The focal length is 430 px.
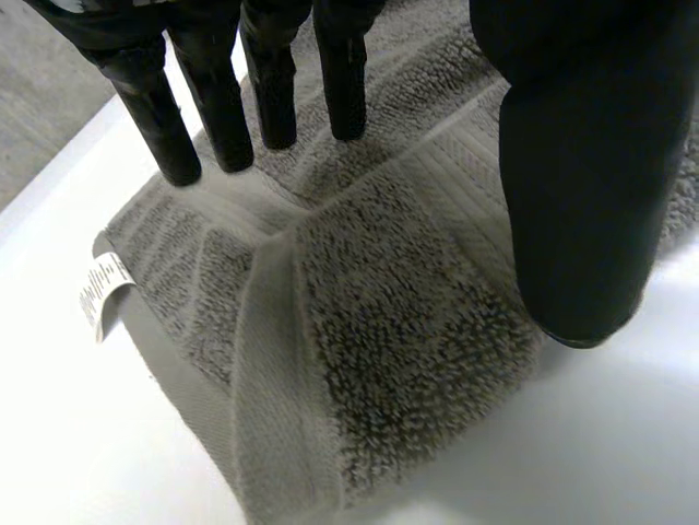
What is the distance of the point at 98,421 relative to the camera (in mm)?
203

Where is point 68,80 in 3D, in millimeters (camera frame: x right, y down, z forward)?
(-414, -272, 623)

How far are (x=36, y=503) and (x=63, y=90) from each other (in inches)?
24.55

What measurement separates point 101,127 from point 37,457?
49.2cm

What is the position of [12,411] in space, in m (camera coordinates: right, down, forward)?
(-0.200, 0.086, 0.251)

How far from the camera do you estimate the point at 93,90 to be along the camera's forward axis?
0.65 m

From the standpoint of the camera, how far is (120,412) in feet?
0.65

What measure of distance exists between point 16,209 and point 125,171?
26.5 centimetres

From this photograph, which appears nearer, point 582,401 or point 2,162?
point 582,401

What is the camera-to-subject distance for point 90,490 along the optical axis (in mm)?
182

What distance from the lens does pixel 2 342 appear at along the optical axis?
31.5 centimetres

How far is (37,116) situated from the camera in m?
0.60

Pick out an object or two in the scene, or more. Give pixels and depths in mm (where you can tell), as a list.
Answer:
- label (104,289)
- counter (66,439): 210 mm
- towel (371,329)

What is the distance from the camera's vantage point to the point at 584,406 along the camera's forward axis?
0.395ft

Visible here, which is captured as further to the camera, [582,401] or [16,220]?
[16,220]

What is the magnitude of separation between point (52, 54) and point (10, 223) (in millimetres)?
265

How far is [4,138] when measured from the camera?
57.9 cm
